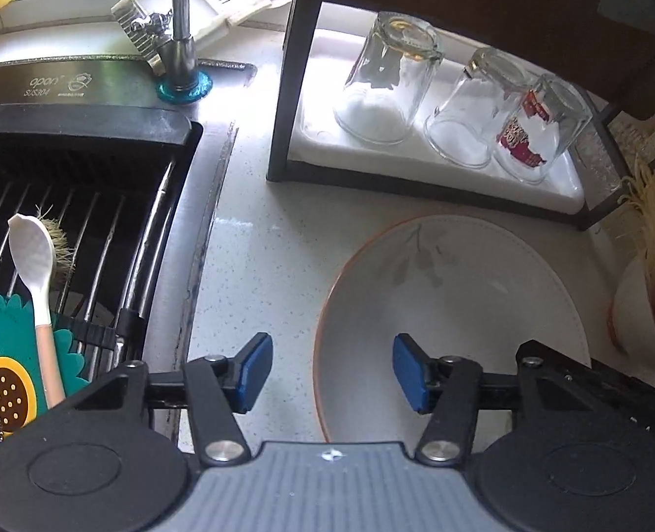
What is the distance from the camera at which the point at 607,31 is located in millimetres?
148

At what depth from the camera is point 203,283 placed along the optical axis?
0.199m

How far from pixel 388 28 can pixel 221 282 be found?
0.189 metres

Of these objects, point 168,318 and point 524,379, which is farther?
point 168,318

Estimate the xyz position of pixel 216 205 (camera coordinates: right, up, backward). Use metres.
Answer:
(-0.068, 0.037, -0.219)

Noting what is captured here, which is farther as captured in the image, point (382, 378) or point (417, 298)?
point (417, 298)

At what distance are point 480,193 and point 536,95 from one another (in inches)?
3.78

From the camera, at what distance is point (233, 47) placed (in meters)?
0.281

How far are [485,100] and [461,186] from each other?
76mm

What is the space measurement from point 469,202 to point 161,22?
0.272m

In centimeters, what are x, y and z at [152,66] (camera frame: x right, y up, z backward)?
(-14.0, 15.8, -24.0)

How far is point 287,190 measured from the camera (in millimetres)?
234

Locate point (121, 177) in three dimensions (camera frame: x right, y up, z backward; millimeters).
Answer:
(-168, 71, -261)

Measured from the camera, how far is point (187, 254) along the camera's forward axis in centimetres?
20.3

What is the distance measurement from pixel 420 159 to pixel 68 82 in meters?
0.304

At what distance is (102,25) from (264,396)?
0.376 meters

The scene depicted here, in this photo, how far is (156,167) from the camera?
0.795 ft

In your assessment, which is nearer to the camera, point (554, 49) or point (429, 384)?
point (429, 384)

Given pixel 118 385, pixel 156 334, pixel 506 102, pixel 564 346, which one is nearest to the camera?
pixel 118 385

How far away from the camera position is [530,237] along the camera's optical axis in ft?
0.877

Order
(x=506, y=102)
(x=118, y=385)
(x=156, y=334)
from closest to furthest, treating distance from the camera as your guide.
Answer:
(x=118, y=385) < (x=156, y=334) < (x=506, y=102)

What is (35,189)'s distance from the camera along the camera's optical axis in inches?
9.84

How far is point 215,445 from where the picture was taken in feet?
0.202
